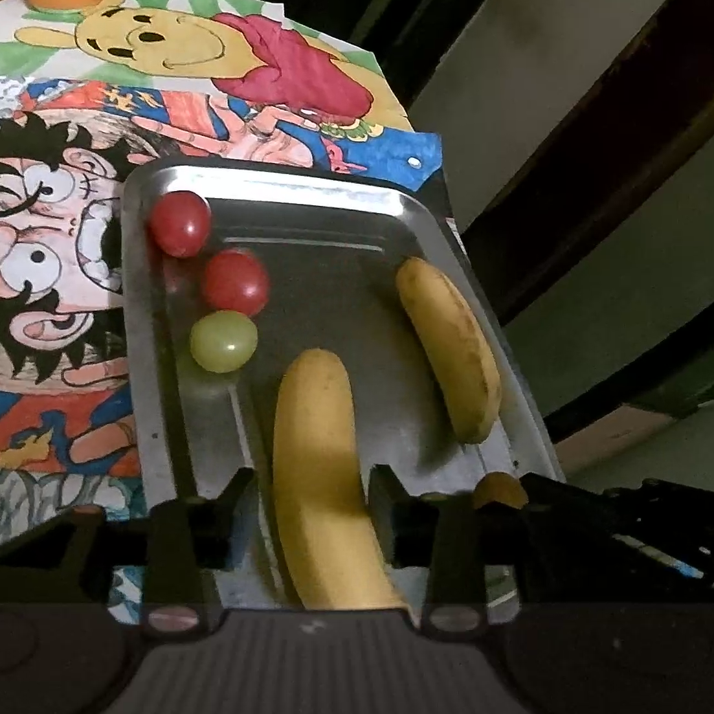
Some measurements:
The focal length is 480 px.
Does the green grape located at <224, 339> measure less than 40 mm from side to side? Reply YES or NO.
YES.
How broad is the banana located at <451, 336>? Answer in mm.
Approx. 31 mm.
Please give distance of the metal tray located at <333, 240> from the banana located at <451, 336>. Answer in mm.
Approx. 90 mm.
